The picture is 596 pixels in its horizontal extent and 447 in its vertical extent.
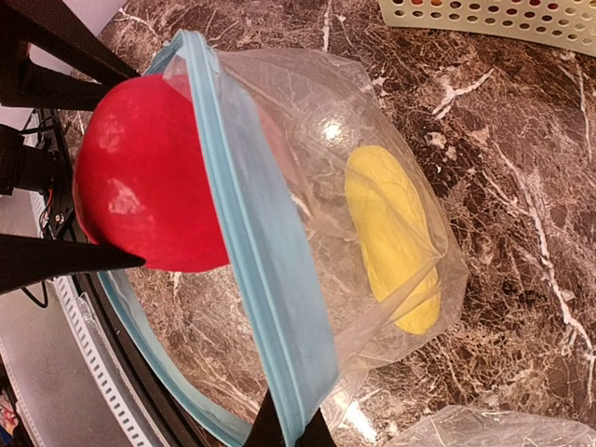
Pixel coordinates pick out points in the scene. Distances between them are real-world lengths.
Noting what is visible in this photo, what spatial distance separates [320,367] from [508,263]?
0.19 m

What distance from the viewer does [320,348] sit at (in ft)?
0.26

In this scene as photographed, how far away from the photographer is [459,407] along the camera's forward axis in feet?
0.62

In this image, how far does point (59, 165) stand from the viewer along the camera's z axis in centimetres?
37.0

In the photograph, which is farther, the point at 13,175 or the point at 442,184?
the point at 13,175

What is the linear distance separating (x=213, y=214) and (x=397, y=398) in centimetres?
20.6

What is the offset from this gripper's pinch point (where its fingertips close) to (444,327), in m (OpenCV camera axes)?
(0.110, 0.022, 0.108)

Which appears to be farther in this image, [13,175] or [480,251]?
[13,175]

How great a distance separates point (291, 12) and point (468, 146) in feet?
0.69

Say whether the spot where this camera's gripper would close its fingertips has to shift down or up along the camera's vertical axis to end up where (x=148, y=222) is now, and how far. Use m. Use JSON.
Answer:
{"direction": "up", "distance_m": 0.052}

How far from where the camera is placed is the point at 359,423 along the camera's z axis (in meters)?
0.21

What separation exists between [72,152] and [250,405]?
15.90 inches

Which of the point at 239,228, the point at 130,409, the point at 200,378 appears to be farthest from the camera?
the point at 130,409

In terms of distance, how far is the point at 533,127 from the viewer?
0.612 ft

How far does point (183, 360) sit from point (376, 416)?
18.3cm

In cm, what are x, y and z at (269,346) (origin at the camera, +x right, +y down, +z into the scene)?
(-0.4, 2.6, 6.4)

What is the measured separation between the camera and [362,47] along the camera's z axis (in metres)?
0.24

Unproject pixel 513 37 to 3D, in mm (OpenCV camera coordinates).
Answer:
(186, -154, 188)

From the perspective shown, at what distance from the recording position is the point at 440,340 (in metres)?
0.20

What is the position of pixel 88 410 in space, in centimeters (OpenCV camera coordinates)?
(-27.7, 25.7, 33.0)

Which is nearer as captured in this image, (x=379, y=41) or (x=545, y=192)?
(x=545, y=192)

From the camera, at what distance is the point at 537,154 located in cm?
18.5

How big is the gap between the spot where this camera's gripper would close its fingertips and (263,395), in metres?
0.18

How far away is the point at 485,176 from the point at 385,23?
6.02 inches

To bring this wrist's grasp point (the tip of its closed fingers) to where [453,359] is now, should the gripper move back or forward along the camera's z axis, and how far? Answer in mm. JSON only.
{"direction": "forward", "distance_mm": 103}

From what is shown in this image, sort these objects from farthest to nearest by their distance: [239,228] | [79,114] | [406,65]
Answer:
[79,114] → [406,65] → [239,228]

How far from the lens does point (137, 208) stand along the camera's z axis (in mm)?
81
